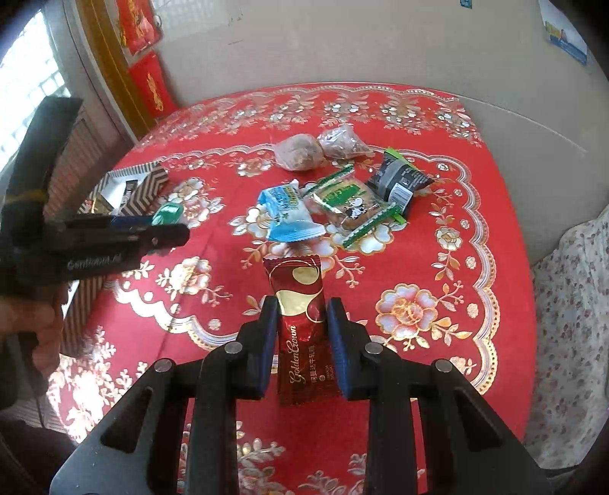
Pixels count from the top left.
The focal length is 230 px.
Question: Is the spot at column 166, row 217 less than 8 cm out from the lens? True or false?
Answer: False.

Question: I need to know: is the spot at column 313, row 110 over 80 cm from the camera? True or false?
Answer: False.

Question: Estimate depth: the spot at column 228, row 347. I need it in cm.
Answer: 7.7

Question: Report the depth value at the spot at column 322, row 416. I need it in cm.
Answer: 13.3

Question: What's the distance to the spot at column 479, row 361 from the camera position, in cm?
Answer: 12.4

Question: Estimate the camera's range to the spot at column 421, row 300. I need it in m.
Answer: 0.164

